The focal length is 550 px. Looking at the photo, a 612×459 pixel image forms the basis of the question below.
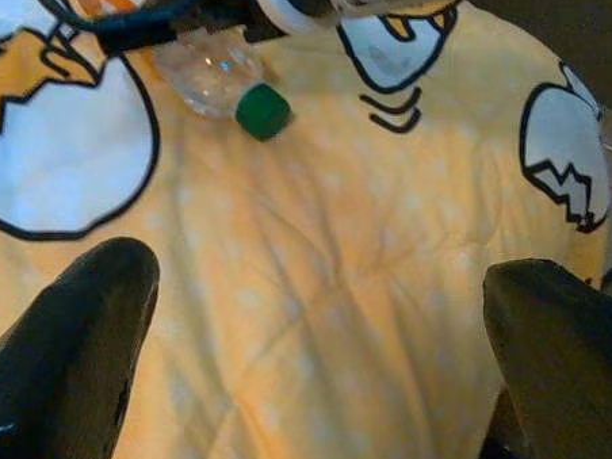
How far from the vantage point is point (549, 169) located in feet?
1.160

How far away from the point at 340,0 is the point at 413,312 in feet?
0.519

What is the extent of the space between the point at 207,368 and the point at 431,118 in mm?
200

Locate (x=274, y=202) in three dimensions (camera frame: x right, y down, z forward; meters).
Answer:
(-0.017, -0.014, 0.293)

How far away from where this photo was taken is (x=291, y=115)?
12.73 inches

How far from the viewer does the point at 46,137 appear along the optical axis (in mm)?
300

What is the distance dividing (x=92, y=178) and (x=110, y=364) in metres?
0.232

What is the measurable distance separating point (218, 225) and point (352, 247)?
0.071 m

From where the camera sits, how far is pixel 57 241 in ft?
0.878

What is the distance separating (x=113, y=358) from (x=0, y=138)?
0.882ft

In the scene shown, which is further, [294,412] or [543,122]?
[543,122]

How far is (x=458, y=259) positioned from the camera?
308 mm

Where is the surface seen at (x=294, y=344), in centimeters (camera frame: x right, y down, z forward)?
(-0.6, 5.4, 26.3)

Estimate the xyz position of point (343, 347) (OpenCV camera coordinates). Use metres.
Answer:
(0.017, 0.057, 0.270)

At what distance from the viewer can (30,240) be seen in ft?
0.874

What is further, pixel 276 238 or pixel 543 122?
pixel 543 122

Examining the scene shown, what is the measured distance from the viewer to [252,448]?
24.0 centimetres

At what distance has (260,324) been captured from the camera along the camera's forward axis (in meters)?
0.262

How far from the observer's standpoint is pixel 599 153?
1.288 feet

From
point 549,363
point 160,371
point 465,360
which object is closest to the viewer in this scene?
point 549,363

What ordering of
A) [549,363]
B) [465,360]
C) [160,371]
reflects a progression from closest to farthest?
[549,363] → [160,371] → [465,360]

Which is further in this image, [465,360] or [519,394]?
[465,360]

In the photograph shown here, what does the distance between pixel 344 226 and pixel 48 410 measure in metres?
0.242
